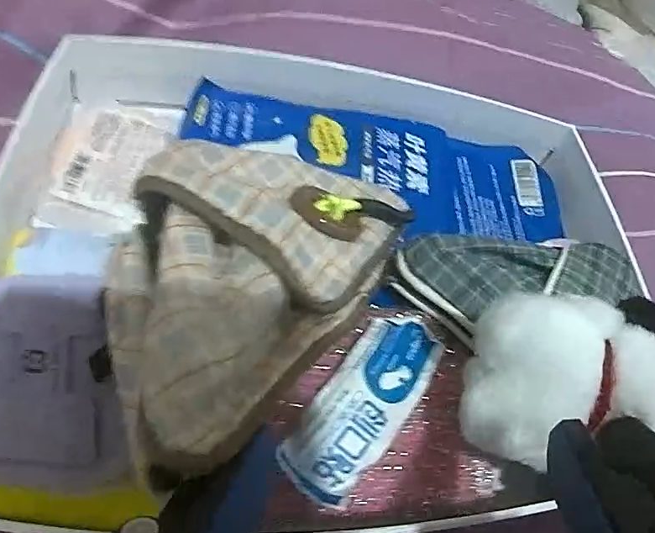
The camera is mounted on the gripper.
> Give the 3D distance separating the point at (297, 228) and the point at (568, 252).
112 millimeters
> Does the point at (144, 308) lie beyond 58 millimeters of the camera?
yes
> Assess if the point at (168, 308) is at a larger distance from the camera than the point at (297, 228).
no
